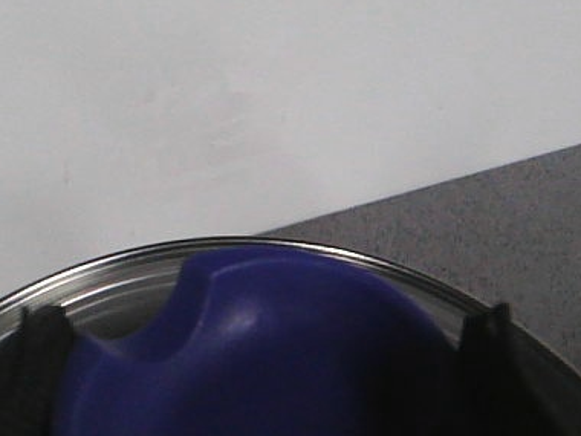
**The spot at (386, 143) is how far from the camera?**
0.484 meters.

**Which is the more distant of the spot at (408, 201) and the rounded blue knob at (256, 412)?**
The spot at (408, 201).

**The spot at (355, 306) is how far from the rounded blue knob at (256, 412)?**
0.023 meters.

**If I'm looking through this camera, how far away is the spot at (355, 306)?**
0.121 meters.

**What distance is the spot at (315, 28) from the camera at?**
0.410 meters.

